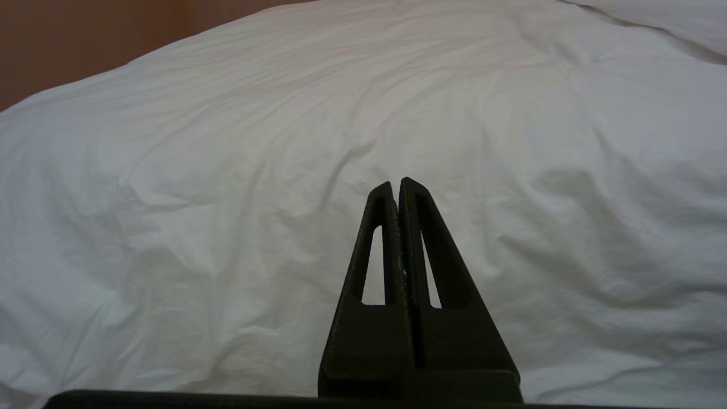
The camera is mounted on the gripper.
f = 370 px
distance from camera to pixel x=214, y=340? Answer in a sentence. From the look of it, pixel x=214, y=340 is 46 cm from the camera.
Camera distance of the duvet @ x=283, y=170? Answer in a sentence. Along the camera's viewing axis, the duvet @ x=283, y=170 is 45 cm out.
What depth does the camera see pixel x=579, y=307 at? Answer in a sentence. Looking through the camera, pixel x=579, y=307 is about 45 cm away.
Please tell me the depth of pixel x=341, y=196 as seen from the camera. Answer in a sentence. Seen from the camera, pixel x=341, y=196 lies at a depth of 44 cm.
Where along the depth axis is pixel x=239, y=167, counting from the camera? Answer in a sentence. The distance from the camera to pixel x=239, y=167 is 46 cm.
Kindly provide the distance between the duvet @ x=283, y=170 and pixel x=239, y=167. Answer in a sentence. The 3D distance between the duvet @ x=283, y=170 and pixel x=239, y=167 comes to 6 cm.
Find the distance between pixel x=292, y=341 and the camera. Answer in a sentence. In camera coordinates, pixel x=292, y=341 has a depth of 47 cm.
